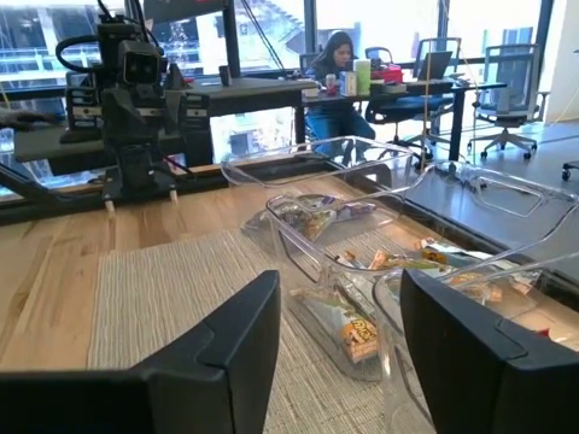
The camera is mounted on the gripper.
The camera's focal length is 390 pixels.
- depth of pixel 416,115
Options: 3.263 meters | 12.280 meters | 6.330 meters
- 3.263 meters
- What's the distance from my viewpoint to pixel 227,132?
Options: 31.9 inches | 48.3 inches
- 48.3 inches
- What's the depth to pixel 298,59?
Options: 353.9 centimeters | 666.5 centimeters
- 353.9 centimeters
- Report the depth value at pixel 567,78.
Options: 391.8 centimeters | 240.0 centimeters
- 391.8 centimeters
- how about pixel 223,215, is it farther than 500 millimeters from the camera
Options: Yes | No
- Yes
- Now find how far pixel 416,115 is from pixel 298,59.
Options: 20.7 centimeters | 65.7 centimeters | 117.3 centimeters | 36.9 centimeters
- 117.3 centimeters
